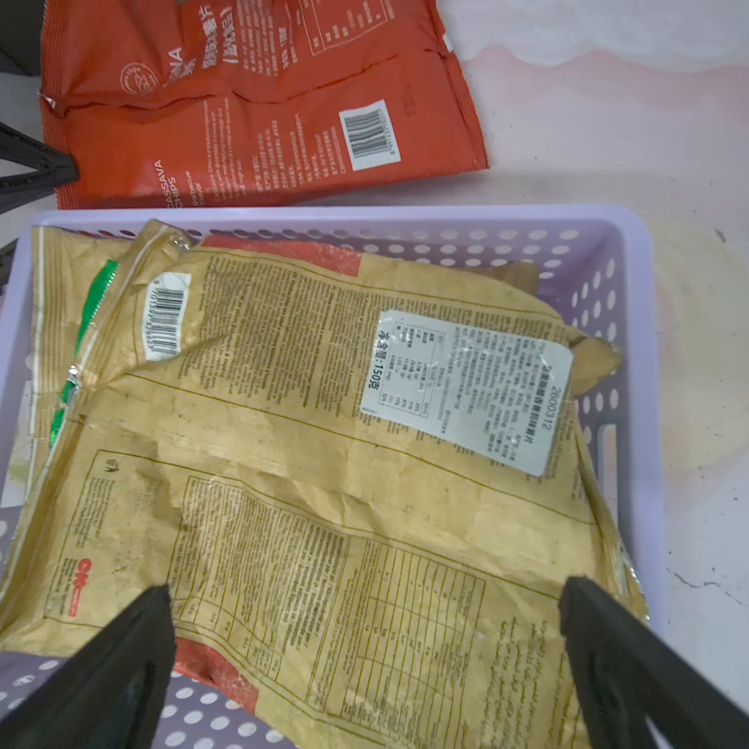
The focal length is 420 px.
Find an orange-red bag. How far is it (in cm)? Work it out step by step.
Position in the image: (214, 102)
Opposite edges: (48, 104), (470, 99)
Apparent size = sqrt((470 - 48)**2 + (104 - 99)**2) = 422 px
Actual size ~ 30.8 cm
Depth = focal length * actual size / apparent size = 420 * 30.8 / 422 = 30.7 cm
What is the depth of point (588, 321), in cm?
22.6
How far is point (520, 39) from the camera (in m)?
0.310
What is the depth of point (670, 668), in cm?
6.8
